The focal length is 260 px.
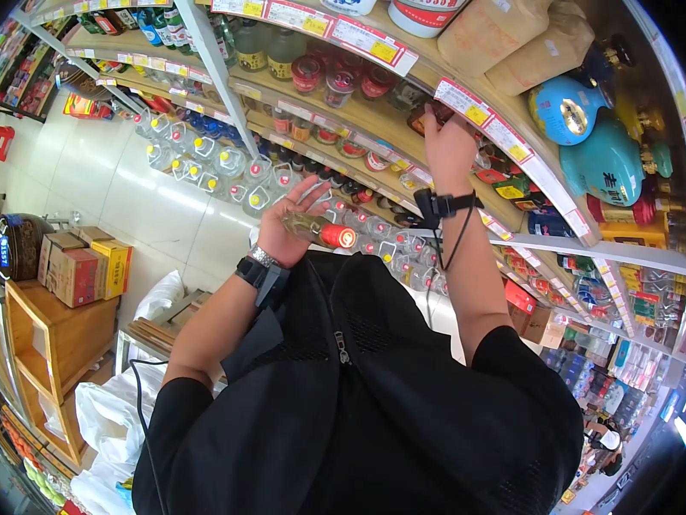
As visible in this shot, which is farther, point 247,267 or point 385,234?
point 385,234

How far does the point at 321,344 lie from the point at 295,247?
7.48 inches

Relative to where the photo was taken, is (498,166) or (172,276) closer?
(498,166)

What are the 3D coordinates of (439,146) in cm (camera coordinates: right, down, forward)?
(15.1, -17.3, 36.4)

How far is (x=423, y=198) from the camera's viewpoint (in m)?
0.42

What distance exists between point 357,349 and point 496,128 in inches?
13.81

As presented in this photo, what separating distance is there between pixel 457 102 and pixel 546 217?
0.54 meters

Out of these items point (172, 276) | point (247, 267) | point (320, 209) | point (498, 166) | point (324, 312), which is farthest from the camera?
point (172, 276)

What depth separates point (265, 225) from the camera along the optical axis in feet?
1.28

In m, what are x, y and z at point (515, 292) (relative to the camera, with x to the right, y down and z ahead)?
(0.925, 0.180, 1.178)

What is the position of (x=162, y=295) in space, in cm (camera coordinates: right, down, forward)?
(-91.1, 19.1, 109.6)

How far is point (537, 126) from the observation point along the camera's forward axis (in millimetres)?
285

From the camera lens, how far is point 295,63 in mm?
404

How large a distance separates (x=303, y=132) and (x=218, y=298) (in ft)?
1.80

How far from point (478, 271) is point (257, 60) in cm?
59.0

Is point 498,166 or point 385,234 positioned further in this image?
point 385,234

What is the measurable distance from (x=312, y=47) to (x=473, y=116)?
1.160ft

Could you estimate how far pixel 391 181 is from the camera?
863 mm

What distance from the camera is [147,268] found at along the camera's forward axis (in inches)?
52.05

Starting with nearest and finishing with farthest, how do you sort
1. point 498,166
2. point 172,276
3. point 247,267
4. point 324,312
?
point 324,312 → point 247,267 → point 498,166 → point 172,276

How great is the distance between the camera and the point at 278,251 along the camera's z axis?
40.0 cm

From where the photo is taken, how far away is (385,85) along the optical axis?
0.46 meters

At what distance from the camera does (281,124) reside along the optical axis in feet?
2.30
